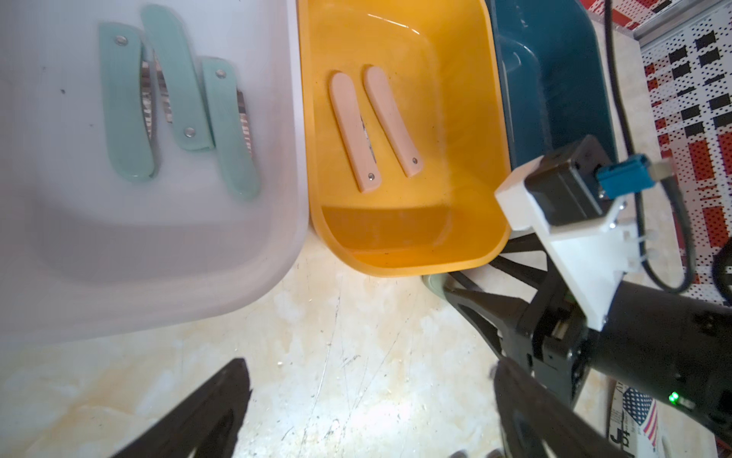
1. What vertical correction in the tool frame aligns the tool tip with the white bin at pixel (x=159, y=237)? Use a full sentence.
The vertical component of the white bin at pixel (x=159, y=237)'s offset from the gripper axis, in the wrist image, is 0.6 cm up.
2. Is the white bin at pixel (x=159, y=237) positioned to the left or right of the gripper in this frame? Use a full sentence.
The lateral correction needed for the white bin at pixel (x=159, y=237) is to the left.
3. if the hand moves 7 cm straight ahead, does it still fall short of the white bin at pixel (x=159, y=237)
Yes
